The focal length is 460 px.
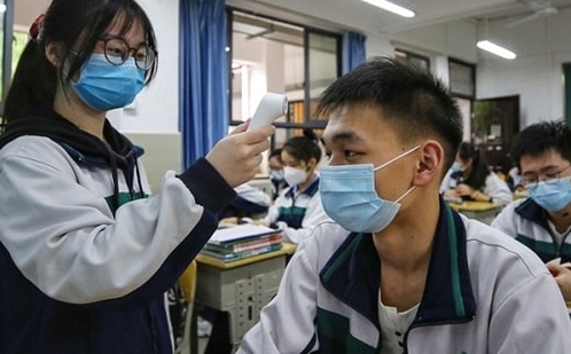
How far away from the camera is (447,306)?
841mm

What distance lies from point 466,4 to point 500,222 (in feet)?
16.7

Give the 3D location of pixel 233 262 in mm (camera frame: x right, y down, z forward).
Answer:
(-269, 446, 2398)

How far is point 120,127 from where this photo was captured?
4.20 meters

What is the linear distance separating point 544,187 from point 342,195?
1160mm

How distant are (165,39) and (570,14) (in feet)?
24.1

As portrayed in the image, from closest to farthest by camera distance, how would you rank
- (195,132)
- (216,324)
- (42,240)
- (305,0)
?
(42,240) → (216,324) → (195,132) → (305,0)

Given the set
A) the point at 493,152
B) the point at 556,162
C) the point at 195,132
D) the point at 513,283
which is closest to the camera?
the point at 513,283

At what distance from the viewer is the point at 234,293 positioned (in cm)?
247

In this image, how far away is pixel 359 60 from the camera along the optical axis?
6.55 metres

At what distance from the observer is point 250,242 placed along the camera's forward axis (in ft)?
8.34

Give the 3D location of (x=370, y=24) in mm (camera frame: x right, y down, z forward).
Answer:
(1242, -2213, 6745)

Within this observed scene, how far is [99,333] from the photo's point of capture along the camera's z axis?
0.87 m

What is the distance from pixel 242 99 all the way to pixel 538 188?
5.66 m

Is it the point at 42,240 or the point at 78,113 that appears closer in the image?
the point at 42,240

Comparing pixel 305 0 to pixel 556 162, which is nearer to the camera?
pixel 556 162

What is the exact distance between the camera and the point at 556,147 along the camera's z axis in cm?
180

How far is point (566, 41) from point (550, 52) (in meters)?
0.29

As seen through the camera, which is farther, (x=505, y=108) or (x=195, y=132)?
(x=505, y=108)

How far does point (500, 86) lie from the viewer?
9125 mm

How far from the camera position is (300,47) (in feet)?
22.7

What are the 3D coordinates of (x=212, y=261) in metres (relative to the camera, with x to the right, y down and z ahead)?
(-0.37, 0.44, 2.39)

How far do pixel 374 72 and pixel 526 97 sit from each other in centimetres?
891
